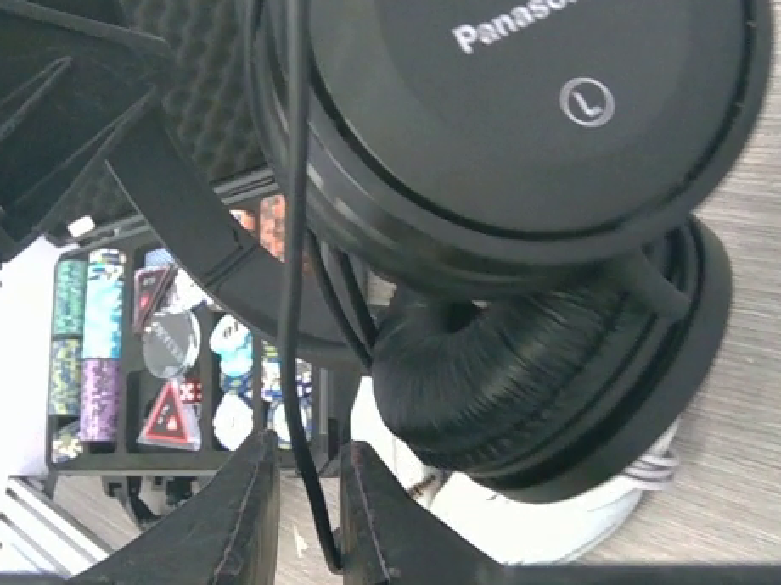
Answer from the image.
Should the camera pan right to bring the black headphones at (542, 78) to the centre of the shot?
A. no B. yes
B
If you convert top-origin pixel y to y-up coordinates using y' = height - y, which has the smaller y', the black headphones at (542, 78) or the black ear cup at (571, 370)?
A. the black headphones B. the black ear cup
B
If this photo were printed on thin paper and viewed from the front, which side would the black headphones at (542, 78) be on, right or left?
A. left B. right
B
